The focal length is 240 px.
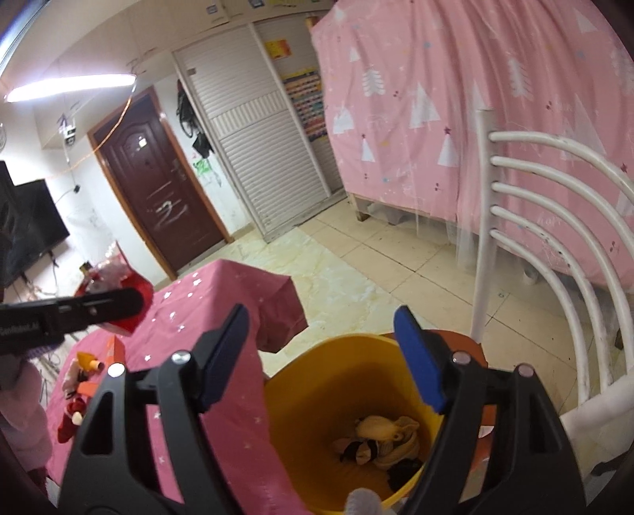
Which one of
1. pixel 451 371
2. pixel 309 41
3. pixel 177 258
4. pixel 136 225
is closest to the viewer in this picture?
pixel 451 371

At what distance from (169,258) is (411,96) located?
272.6 centimetres

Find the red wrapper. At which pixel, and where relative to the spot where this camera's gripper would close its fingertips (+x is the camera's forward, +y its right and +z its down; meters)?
[136,285], offset (-0.008, -0.119, -0.013)

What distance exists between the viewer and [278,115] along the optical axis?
6.054 ft

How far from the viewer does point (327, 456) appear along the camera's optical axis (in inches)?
11.96

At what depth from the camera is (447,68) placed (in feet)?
2.190

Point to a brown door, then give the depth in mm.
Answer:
(158, 190), 2139 mm

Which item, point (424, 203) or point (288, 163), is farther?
point (288, 163)

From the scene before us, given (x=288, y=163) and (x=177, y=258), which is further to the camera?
(x=177, y=258)

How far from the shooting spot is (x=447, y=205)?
99.0 centimetres

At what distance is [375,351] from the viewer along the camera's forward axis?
0.298 metres

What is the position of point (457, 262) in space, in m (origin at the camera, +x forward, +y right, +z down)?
(1.134, 0.708, 0.064)

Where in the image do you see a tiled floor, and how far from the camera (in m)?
(376,269), 1.358 m

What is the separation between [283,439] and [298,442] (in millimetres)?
38

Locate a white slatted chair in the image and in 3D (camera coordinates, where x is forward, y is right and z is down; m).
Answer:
[485,231], at (0.303, 0.244, -0.027)

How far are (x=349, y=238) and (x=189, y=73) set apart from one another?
1.887 metres

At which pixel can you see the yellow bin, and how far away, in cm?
(317, 396), 31.8 cm

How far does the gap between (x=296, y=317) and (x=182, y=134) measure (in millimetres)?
2406

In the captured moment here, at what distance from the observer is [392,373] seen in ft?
0.979

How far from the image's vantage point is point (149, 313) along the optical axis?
32.1 cm

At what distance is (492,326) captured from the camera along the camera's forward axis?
2.540ft

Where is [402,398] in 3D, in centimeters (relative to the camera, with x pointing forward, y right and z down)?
(30.6, 12.3, 22.6)
